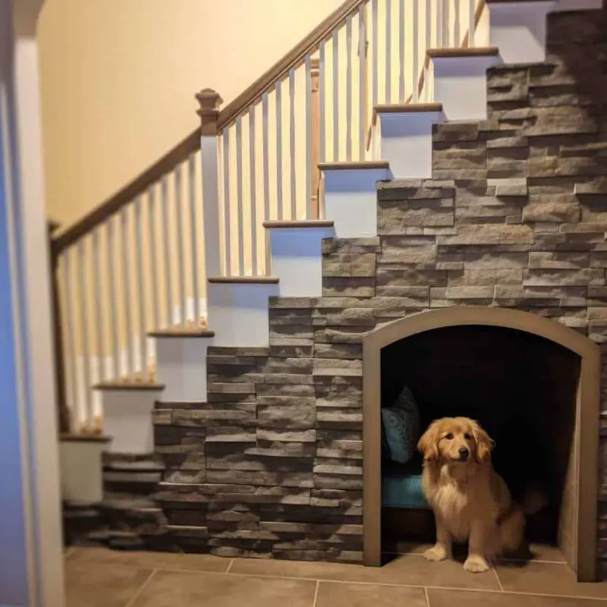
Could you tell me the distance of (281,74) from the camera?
1966mm

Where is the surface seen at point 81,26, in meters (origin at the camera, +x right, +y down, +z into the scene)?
(-1.08, -1.34, 2.80)

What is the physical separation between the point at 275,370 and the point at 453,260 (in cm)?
70

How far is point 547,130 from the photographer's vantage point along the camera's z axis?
1.80 metres

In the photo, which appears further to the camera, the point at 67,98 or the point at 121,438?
the point at 67,98

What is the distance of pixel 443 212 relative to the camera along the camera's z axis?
185 centimetres

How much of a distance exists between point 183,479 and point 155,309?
612 millimetres

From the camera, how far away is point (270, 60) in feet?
9.24

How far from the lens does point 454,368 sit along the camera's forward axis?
2469 millimetres

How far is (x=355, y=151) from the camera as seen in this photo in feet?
7.90

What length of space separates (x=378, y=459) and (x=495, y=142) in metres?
1.10

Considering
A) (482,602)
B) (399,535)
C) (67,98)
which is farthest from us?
(67,98)

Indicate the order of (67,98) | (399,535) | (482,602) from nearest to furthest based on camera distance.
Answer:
(482,602) < (399,535) < (67,98)

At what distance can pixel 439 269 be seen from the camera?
1.87m

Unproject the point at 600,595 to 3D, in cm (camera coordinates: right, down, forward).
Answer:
(93, 92, 181)

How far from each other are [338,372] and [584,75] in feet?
3.95

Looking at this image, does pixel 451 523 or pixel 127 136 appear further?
pixel 127 136

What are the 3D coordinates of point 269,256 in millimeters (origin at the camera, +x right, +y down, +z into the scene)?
(-117, -165, 2010)

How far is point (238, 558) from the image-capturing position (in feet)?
6.76

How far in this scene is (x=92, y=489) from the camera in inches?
81.0

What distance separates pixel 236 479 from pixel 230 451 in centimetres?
10

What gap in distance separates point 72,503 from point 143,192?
1146 mm
